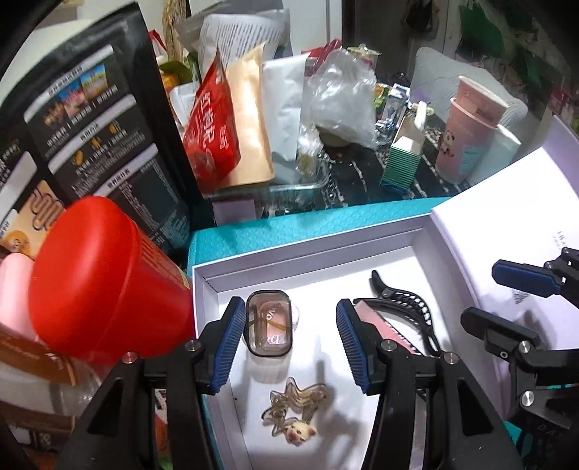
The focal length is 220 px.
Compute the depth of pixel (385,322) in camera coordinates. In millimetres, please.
157

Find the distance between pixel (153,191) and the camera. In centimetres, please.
16.4

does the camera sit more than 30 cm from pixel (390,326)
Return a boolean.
false

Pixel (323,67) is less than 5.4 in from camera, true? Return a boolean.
false

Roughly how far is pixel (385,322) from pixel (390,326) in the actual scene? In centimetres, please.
0.6

